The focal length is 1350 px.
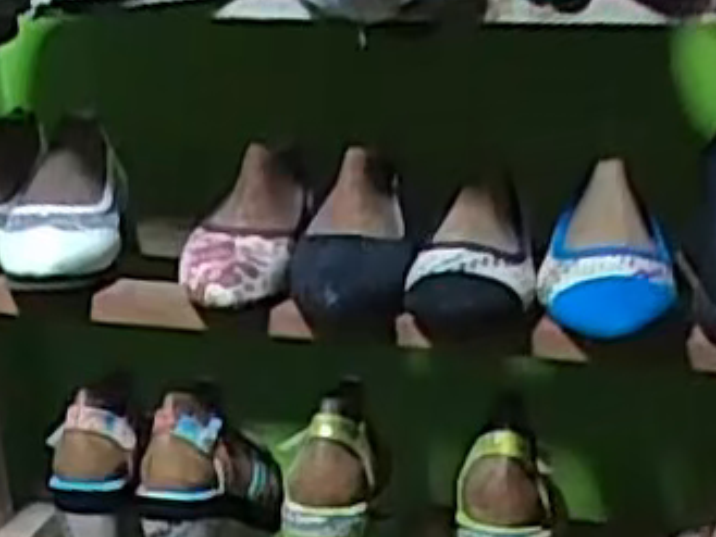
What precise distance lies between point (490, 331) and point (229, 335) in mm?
186

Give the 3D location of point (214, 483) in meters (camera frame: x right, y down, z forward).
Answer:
(-0.109, 0.163, 1.014)

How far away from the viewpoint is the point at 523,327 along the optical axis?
901 mm

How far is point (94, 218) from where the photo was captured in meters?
0.989

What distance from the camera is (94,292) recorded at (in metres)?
0.932

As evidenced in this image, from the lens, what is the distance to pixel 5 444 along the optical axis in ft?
3.642

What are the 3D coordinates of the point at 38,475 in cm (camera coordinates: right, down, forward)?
(-27.8, 18.0, 114.9)

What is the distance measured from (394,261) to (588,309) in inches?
5.19

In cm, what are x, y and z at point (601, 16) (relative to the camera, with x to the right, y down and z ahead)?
(14.3, -14.9, 83.6)

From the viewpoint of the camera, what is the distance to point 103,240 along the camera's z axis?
964mm

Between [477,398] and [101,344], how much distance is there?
283 mm

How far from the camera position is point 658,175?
3.690ft

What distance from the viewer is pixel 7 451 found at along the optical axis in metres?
1.122

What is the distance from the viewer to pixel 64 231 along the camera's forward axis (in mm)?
944

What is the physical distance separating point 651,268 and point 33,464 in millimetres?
547

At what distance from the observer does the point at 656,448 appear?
1.165 m
